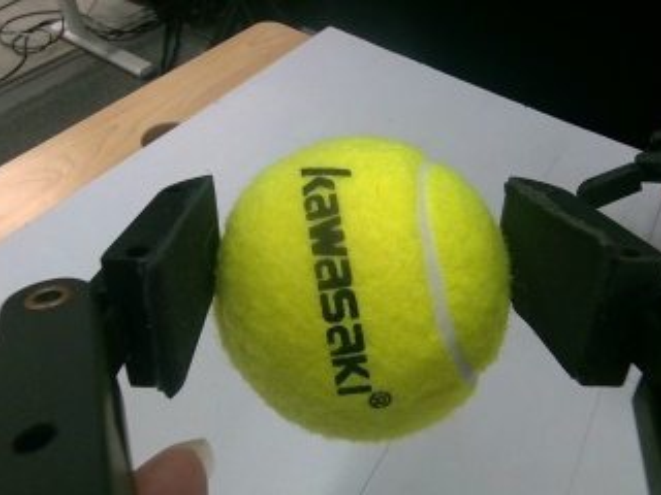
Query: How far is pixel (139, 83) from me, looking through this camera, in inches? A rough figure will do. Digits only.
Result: 66
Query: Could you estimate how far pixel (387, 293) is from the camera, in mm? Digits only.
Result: 67
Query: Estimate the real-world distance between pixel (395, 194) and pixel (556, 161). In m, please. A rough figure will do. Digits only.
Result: 0.40
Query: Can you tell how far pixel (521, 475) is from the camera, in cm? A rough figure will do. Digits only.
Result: 24
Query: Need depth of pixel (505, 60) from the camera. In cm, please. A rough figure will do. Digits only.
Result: 109
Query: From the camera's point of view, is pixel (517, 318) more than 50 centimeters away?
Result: nope
